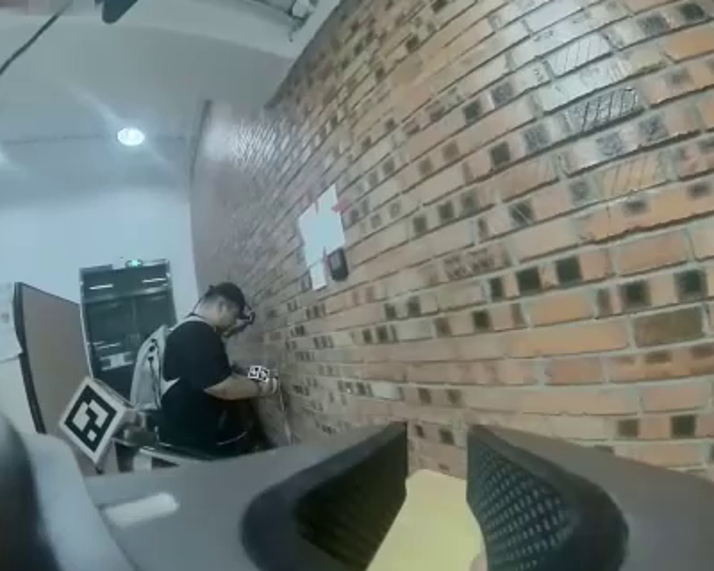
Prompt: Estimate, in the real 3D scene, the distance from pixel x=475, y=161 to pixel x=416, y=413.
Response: Pixel x=416, y=413 lies at a distance from pixel x=475, y=161 of about 65.9 centimetres.

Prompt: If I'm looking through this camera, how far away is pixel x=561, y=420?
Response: The depth of pixel x=561, y=420 is 37.6 centimetres.

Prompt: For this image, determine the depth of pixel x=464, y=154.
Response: The distance between the camera and pixel x=464, y=154 comes out to 49.3 centimetres.

